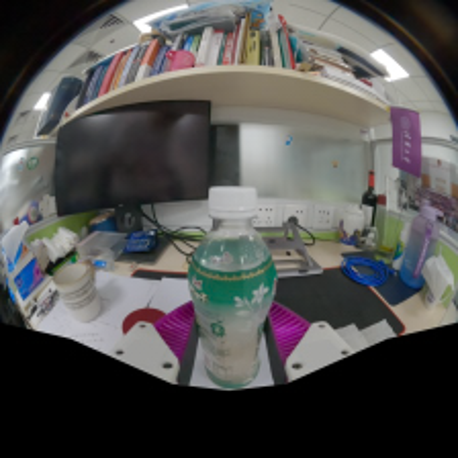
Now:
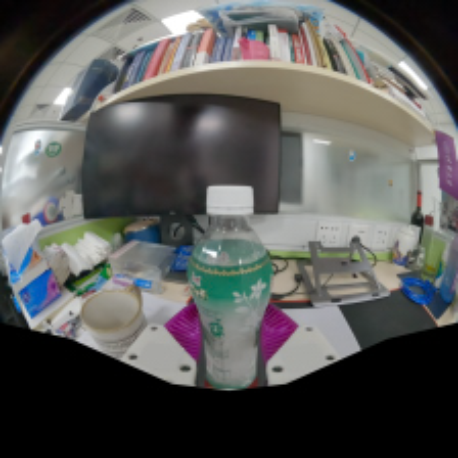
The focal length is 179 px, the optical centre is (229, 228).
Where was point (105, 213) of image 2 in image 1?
[73, 210]
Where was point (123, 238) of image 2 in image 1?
[88, 229]
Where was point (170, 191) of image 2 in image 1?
[119, 187]
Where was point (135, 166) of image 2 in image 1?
[93, 169]
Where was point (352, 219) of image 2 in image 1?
[290, 201]
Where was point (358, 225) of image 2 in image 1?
[295, 206]
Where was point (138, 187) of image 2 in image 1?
[95, 186]
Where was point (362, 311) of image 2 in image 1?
[285, 287]
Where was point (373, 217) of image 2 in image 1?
[316, 199]
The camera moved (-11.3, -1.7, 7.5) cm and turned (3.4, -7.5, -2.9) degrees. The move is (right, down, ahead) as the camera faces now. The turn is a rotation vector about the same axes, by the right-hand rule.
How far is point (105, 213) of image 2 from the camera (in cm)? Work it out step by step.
In image 1: (73, 210)
Lens distortion: too large to triangulate
Depth by eye ≈ 39.8 cm
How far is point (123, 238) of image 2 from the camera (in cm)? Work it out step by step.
In image 1: (88, 229)
Lens distortion: too large to triangulate
Depth by eye ≈ 51.8 cm
